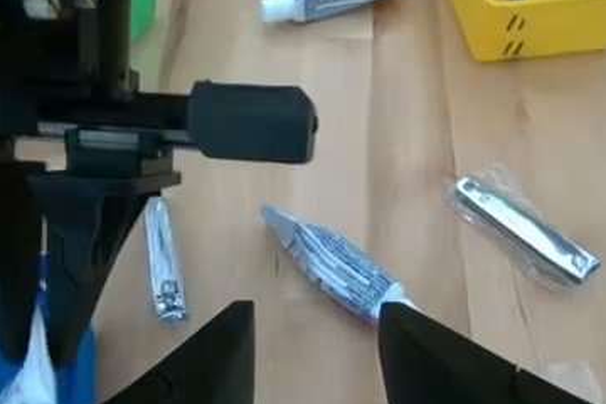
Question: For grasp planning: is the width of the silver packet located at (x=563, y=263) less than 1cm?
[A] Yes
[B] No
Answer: B

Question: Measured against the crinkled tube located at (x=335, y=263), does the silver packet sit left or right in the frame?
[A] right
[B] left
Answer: A

